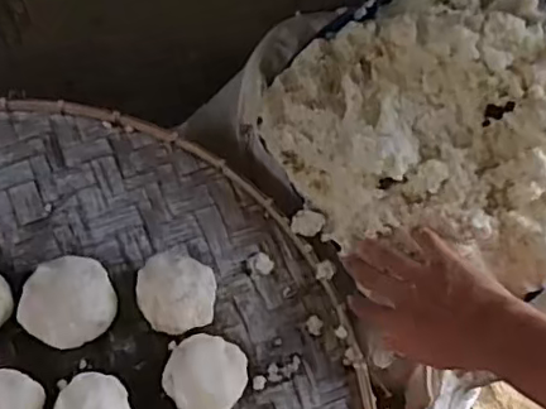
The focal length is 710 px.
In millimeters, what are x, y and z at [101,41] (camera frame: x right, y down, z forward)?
(-200, -191, 817)

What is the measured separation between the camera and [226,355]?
623mm

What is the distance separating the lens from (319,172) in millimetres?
708

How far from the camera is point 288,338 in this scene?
68.8cm

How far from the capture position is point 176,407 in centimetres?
62.8

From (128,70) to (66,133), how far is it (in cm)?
15.1

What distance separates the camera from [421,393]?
2.531ft

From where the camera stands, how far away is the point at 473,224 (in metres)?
0.655

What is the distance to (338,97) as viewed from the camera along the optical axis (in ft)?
2.352

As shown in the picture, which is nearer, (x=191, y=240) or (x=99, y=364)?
(x=99, y=364)

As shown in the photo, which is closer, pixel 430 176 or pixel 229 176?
pixel 430 176

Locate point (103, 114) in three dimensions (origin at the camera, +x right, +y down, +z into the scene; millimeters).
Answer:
(-185, -99, 763)

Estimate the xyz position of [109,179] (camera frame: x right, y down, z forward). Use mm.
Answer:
(-172, -26, 735)

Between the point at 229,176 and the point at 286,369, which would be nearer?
the point at 286,369

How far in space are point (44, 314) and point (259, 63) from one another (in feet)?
1.135

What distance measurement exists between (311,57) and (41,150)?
300 mm

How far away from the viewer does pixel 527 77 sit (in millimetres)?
680

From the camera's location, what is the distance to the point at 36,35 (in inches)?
30.88

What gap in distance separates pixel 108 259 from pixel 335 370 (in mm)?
247

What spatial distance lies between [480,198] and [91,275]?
371 mm
